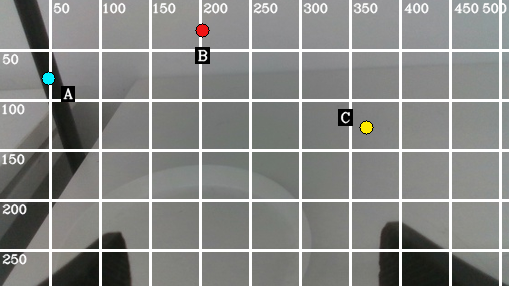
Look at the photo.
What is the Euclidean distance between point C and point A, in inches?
13.4
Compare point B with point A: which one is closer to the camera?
point A
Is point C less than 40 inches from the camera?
yep
